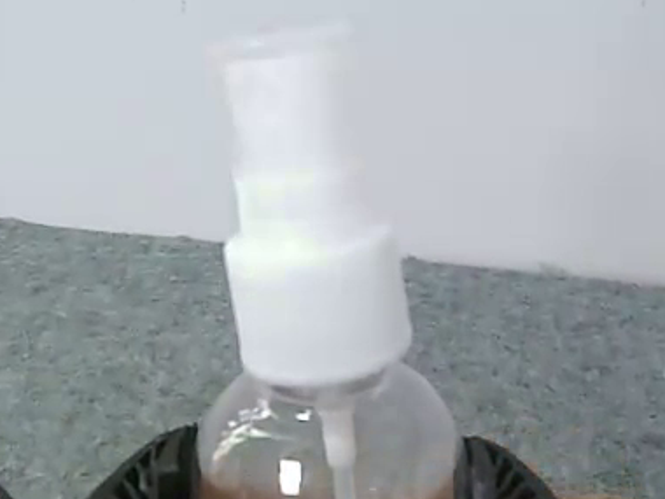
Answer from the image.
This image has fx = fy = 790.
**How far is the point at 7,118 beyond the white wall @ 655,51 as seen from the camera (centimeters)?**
12.8 centimetres

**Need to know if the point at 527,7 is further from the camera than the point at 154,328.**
No

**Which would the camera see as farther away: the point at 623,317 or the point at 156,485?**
The point at 623,317

